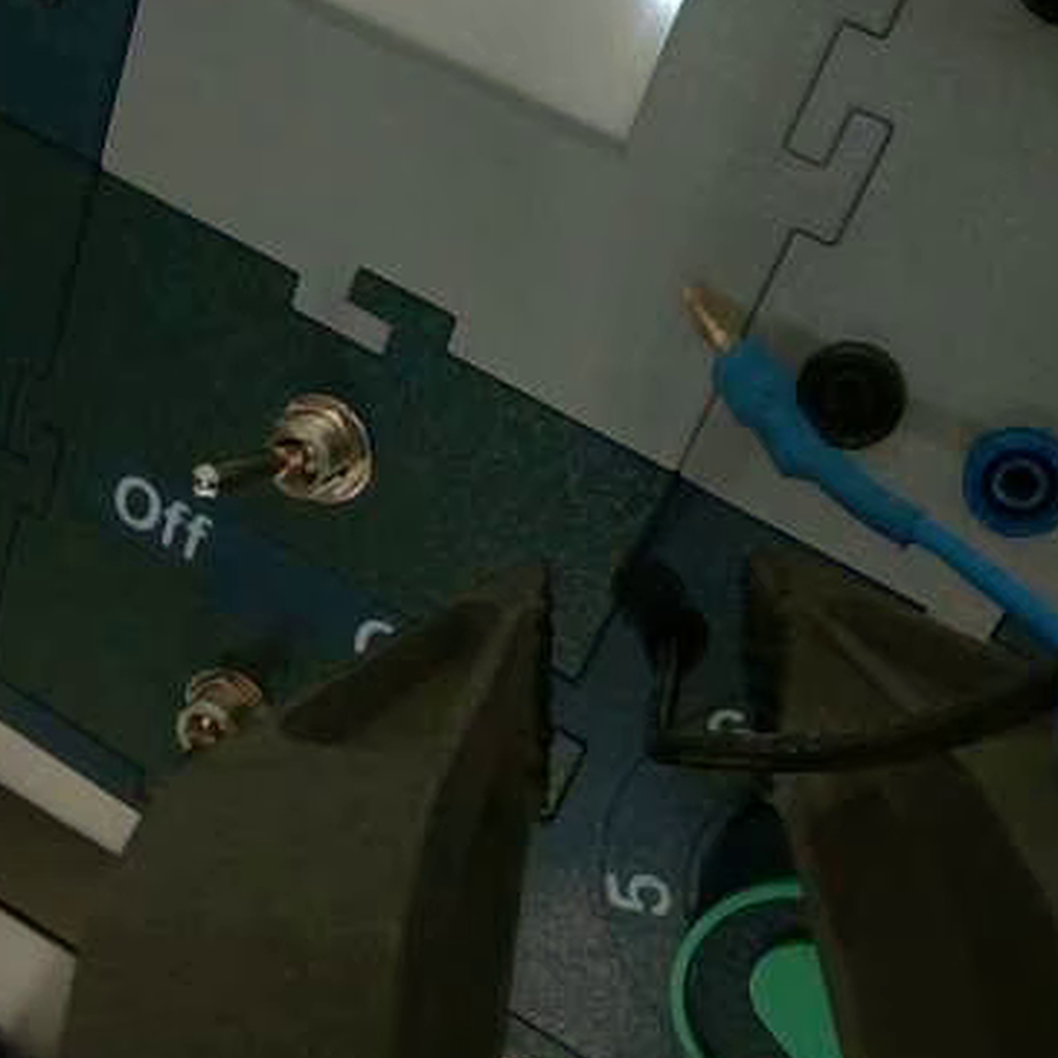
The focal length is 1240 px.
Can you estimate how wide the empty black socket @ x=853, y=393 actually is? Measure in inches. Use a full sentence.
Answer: The breadth of the empty black socket @ x=853, y=393 is about 0.6 inches.
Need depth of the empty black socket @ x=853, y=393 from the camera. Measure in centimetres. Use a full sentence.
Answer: The empty black socket @ x=853, y=393 is at a depth of 15.8 centimetres.
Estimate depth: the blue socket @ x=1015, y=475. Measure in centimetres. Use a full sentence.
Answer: Along the camera's viewing axis, the blue socket @ x=1015, y=475 is 15.5 centimetres out.
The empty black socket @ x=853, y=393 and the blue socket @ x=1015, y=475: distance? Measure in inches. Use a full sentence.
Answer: From the empty black socket @ x=853, y=393 to the blue socket @ x=1015, y=475 it is 0.9 inches.
